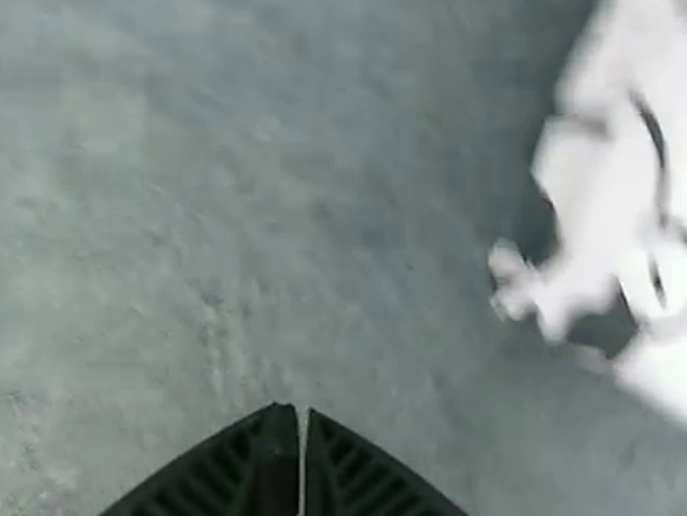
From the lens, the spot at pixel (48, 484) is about 25.1 centimeters away.
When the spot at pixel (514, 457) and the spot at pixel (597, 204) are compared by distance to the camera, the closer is the spot at pixel (597, 204).
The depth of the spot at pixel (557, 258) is 20.7 centimeters.
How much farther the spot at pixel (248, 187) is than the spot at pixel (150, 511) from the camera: 13.9 centimeters.
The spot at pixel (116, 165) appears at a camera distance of 23.5 centimeters.
